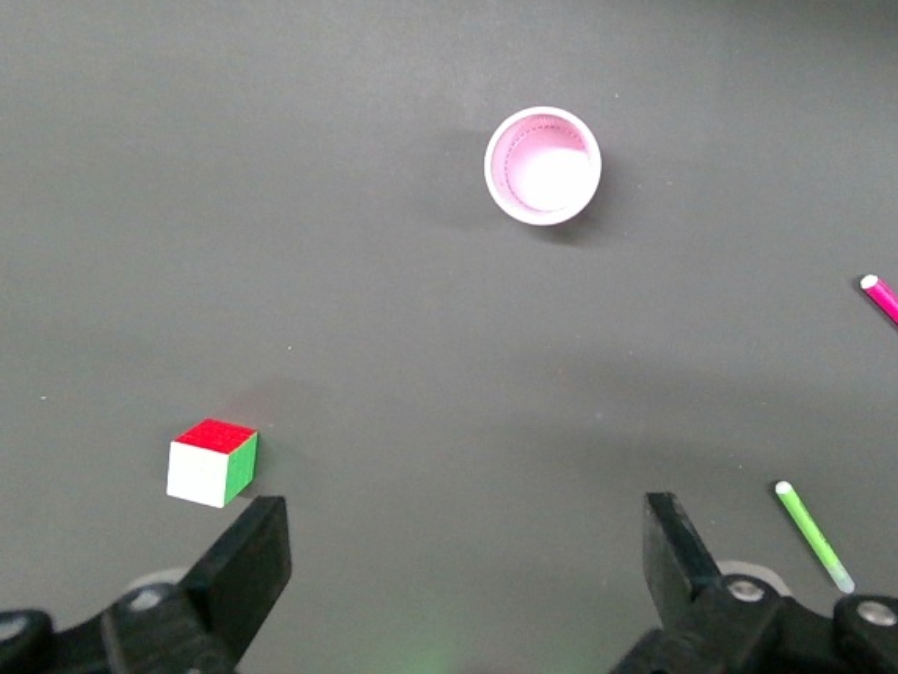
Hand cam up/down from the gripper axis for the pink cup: up
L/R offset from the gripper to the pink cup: right by 44 mm
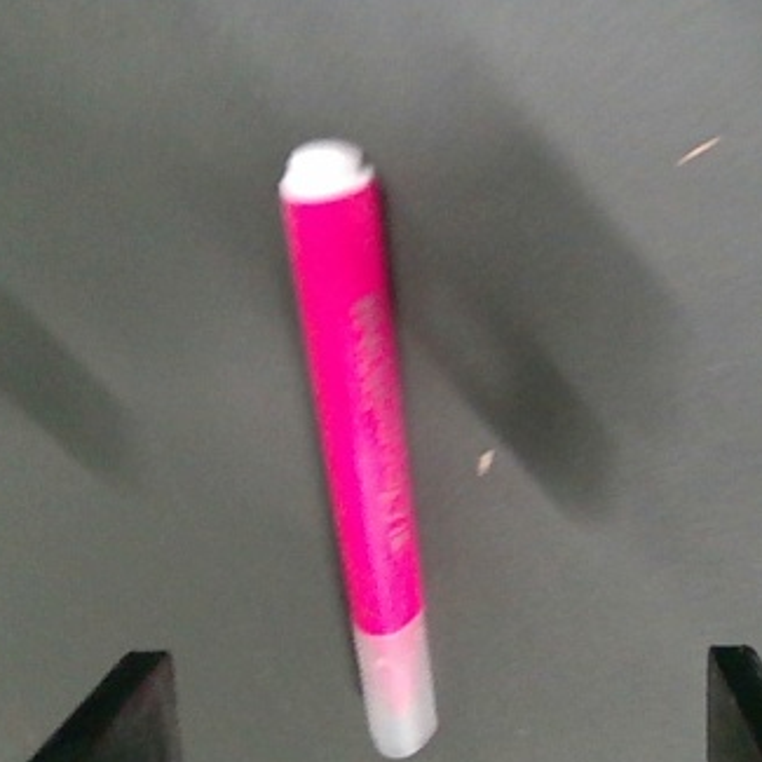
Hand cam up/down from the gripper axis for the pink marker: up
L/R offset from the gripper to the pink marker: left by 15 mm
